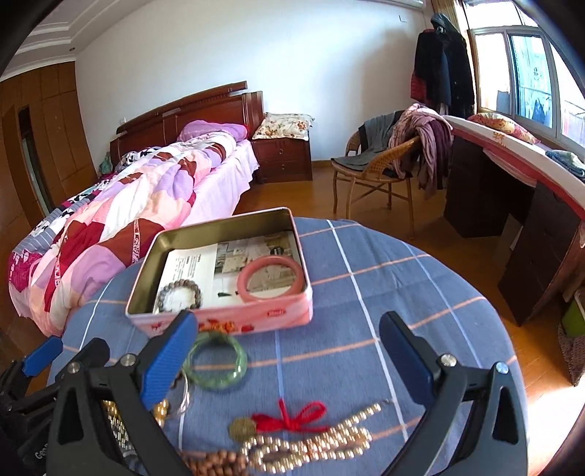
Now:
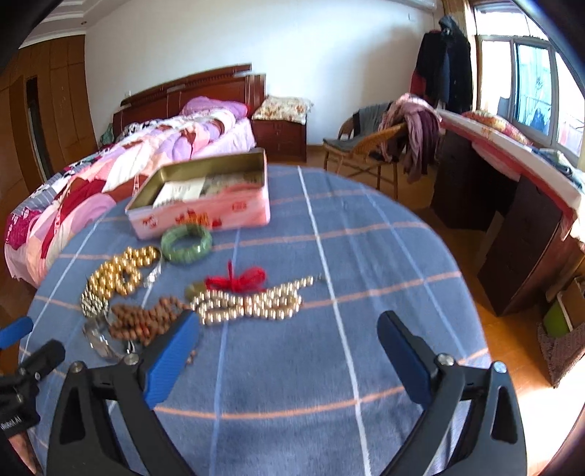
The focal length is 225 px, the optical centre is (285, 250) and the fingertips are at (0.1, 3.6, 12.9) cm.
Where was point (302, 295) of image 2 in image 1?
[371, 427]
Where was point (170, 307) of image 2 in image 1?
[223, 466]
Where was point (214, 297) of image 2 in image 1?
[270, 443]
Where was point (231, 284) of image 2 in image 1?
[287, 425]
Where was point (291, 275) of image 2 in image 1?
[353, 401]
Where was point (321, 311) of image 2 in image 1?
[391, 440]
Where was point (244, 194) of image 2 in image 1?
[282, 298]
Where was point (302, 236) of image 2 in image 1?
[359, 342]
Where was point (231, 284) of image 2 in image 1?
[288, 426]
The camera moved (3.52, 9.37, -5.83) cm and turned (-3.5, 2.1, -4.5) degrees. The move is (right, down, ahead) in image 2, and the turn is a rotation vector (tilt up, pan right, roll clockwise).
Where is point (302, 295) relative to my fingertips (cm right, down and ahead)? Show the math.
Match in image 1: (371, 427)
Lens distortion: too large to triangulate
Estimated depth ≈ 19.4 cm
Right of the camera = (x − centre x) × depth ÷ focal length = (302 − 285) × 19.4 ÷ 225 = 1.5 cm
Down from the camera = (y − centre y) × depth ÷ focal length = (295 − 250) × 19.4 ÷ 225 = 3.9 cm
Offset = (right, down, depth) − fingertips = (1.5, 3.9, 19.4) − (0.1, 3.6, 12.9) = (1.4, 0.3, 6.5) cm
If I closed now, would that point be between the fingertips? no
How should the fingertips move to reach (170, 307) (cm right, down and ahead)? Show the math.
Match in image 1: (223, 466)
Lens distortion: too large to triangulate
Estimated depth ≈ 16.6 cm
Right of the camera ≈ -9.6 cm
Down from the camera ≈ 4.7 cm
Offset = (right, down, depth) − fingertips = (-9.6, 4.7, 16.6) − (0.1, 3.6, 12.9) = (-9.7, 1.1, 3.7) cm
If I closed now, would that point be between the fingertips? no
